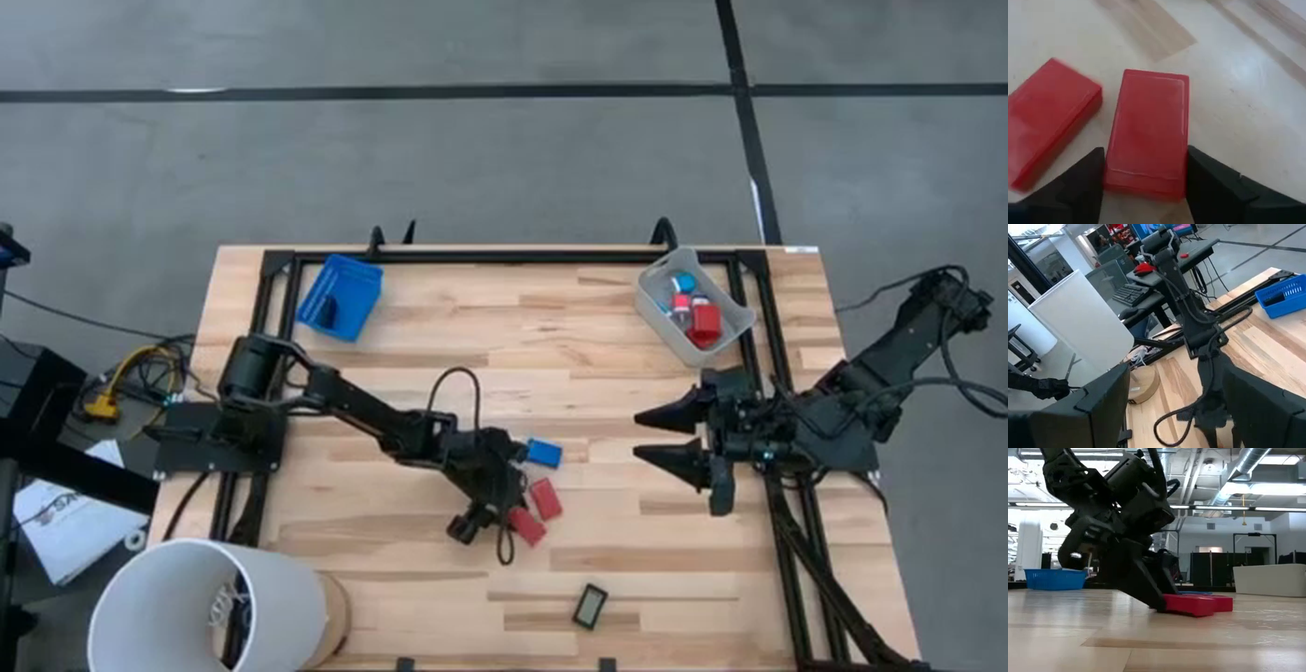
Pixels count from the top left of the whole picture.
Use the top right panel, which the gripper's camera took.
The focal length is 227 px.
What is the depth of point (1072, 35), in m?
0.148
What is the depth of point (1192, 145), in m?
0.114
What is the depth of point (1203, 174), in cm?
7.9
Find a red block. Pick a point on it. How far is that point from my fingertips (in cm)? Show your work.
Where the fingertips would meet: at (1144, 157), depth ≈ 11.0 cm
Red block: at (1146, 133), depth ≈ 9.9 cm
Ahead = object depth - fingertip depth = 9.9 - 11.0 = -1.1 cm
Right of the fingertips ≈ 0.0 cm
Down from the fingertips ≈ -1.2 cm
Straight-line distance = sqrt(ahead^2 + right^2 + down^2) = sqrt((-1.1)^2 + 0.0^2 + (-1.2)^2) = 1.6 cm
